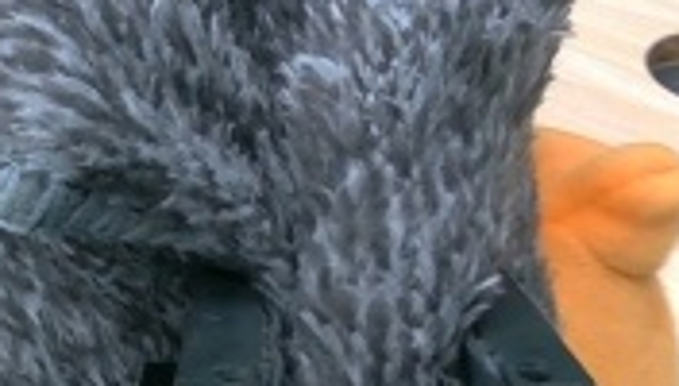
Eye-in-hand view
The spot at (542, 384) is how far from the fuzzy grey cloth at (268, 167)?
4 cm

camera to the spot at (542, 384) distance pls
8 cm

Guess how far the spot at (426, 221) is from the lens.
9 cm

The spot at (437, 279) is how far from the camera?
8 cm

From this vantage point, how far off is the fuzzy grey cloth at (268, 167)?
9 cm

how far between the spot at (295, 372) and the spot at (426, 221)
2 cm

